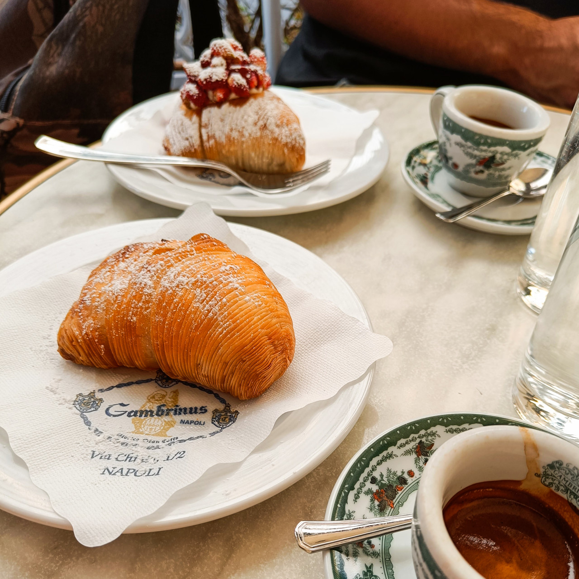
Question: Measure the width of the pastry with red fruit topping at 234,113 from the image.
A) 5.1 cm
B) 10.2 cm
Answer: B

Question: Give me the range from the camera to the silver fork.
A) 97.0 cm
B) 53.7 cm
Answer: B

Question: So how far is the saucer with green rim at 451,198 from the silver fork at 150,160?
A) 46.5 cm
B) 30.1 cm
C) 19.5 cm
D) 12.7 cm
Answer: C

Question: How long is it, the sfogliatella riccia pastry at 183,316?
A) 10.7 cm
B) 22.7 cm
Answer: A

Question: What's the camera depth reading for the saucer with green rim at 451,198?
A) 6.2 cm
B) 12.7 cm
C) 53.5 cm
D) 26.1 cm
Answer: C

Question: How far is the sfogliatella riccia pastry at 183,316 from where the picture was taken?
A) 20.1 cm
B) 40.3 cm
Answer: B

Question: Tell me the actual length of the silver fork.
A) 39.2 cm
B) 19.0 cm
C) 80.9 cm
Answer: B

